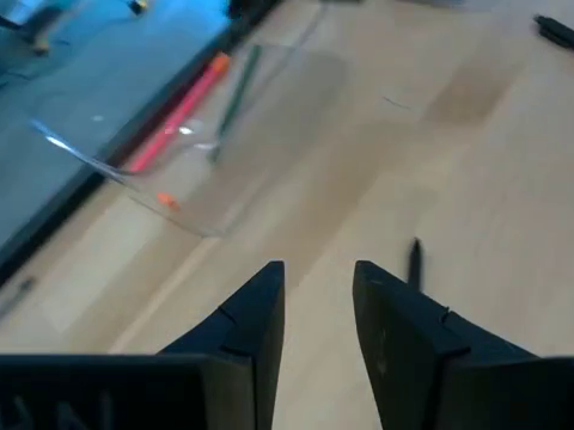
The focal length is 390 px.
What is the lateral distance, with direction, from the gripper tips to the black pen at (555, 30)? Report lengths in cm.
right: 22.3 centimetres
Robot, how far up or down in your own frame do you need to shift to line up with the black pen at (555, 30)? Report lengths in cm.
up: 9.6 centimetres
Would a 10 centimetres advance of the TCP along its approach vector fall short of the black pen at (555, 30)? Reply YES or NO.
YES
